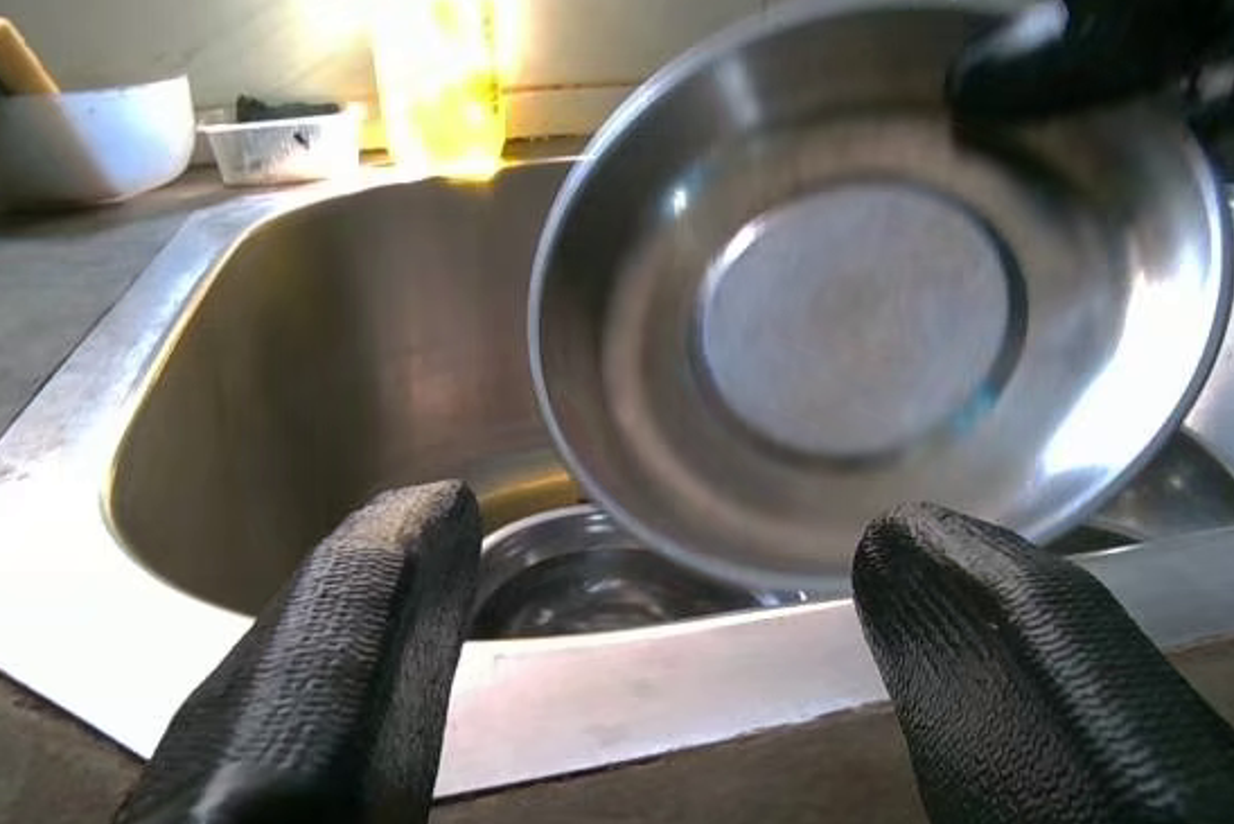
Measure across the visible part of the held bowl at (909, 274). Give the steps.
Real size: about 17.9 cm
Edges: (532, 368), (1224, 197)
Size in the image = sqrt((1224 - 532)^2 + (368 - 197)^2) = 713 px
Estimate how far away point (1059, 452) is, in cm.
24.4
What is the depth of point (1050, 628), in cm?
6.9
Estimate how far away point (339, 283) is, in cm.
48.2
